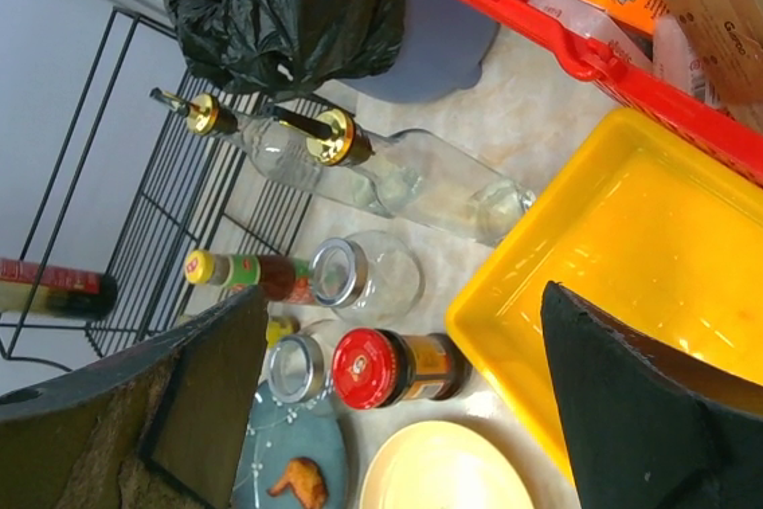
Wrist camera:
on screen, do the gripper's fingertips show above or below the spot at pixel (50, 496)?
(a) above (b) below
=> a
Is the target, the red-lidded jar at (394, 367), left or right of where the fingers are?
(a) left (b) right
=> a
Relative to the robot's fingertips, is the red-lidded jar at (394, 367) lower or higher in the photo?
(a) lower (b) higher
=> a
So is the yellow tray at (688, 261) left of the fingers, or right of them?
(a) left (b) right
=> b
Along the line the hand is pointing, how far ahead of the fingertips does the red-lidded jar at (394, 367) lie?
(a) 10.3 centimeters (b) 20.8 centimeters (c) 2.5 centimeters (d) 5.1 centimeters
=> a
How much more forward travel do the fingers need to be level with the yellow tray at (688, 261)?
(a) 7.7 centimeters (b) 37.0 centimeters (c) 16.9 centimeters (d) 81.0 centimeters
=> c
